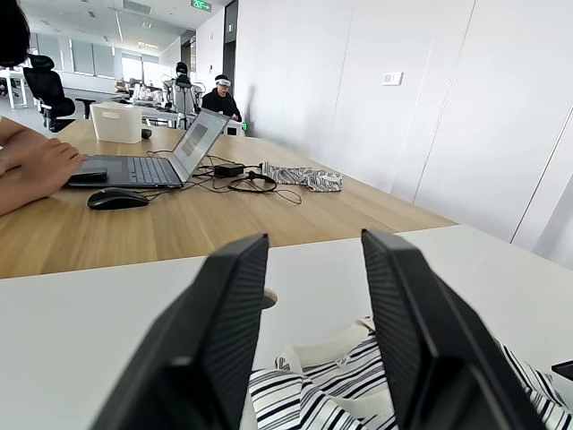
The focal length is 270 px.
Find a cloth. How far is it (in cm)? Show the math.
Location: (319, 181)
Edge pixels: (262, 170), (342, 185)
Apparent size = √((342 - 262)² + (185 - 170)²) = 81 px
Real size ≈ 32.7 cm
Depth = focal length · real size / apparent size = 270 · 32.7 / 81 = 109.0 cm
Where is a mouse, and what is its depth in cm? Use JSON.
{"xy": [108, 199], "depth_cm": 53.6}
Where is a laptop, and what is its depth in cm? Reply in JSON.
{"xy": [128, 172], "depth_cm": 73.6}
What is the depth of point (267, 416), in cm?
22.6
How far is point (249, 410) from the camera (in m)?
0.230
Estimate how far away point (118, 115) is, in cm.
107.0
